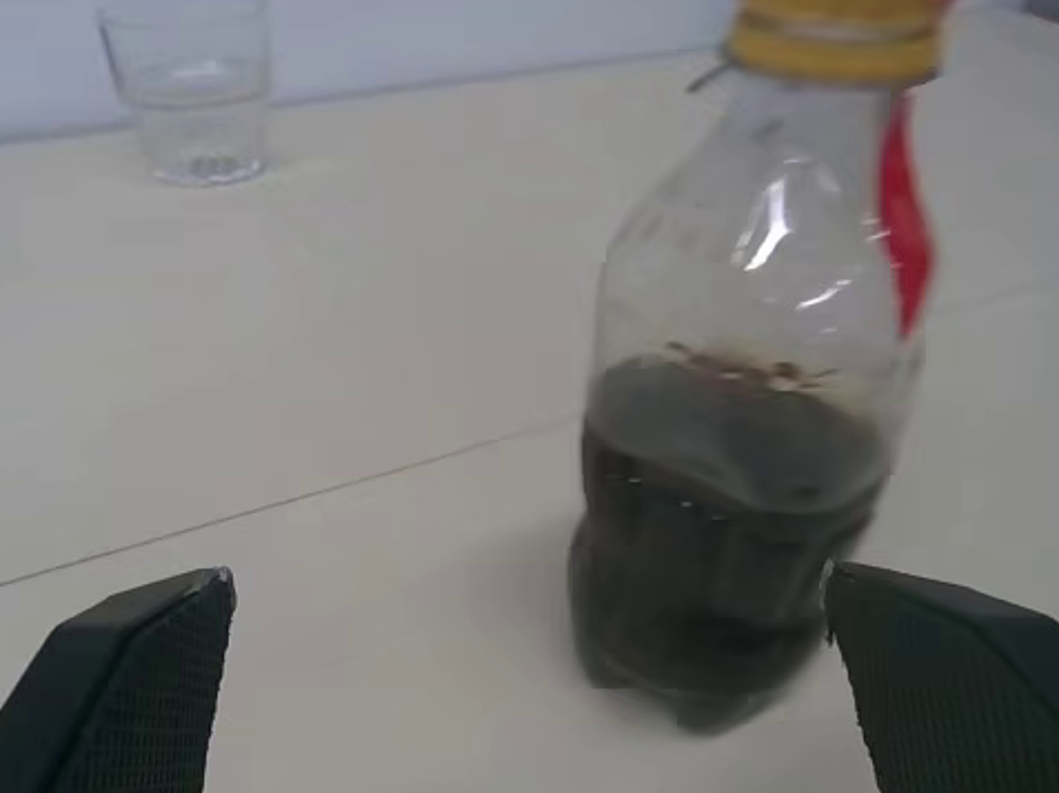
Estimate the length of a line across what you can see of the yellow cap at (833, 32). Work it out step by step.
True size: about 2.9 cm
Endpoints: (731, 32), (938, 32)
Size in pixels = 938 - 731 = 207 px
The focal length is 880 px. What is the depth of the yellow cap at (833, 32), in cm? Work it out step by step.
Distance = focal length * true size / size in pixels = 880 * 2.9 / 207 = 12.3 cm
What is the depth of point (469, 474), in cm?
27.8
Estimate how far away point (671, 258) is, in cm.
15.4
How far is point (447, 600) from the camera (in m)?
0.237
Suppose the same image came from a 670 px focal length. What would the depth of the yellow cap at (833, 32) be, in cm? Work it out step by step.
Distance = focal length * true size / size in pixels = 670 * 2.9 / 207 = 9.4 cm
